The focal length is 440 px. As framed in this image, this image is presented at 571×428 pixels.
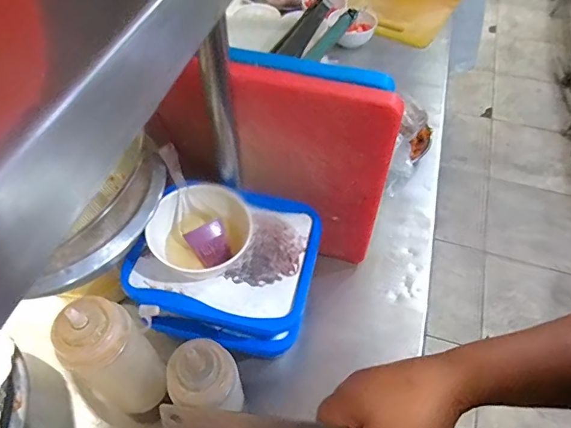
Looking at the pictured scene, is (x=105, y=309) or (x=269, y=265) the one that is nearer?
(x=105, y=309)

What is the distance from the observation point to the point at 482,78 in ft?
7.27

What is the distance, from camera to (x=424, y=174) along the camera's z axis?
2.499 feet

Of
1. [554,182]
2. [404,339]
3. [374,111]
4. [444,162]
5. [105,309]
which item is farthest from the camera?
[444,162]

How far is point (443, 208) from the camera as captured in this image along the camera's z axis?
1.73 meters

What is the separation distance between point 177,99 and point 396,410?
38.3 cm

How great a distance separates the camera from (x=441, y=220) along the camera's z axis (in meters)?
1.67

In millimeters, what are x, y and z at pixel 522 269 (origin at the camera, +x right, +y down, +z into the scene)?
(839, 196, 1553)

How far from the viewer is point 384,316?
2.014 ft

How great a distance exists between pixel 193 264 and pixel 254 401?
0.23 meters

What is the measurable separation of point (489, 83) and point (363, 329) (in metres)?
2.03

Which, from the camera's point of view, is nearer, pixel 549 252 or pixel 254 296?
pixel 254 296

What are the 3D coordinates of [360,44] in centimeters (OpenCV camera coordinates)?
(16.9, -38.0, 98.5)

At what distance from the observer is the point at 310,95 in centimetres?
44.9

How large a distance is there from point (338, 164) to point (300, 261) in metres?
0.12

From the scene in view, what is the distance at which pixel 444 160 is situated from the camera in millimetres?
2019

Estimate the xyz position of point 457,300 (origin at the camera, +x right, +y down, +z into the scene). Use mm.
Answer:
(562, 282, 1430)

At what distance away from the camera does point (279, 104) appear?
0.47 m

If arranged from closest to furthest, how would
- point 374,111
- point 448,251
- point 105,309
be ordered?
point 105,309 < point 374,111 < point 448,251

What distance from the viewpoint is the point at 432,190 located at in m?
0.76

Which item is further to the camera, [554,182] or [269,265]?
[554,182]

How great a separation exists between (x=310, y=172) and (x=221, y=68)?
0.548ft

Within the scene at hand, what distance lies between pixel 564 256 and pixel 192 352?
1690mm
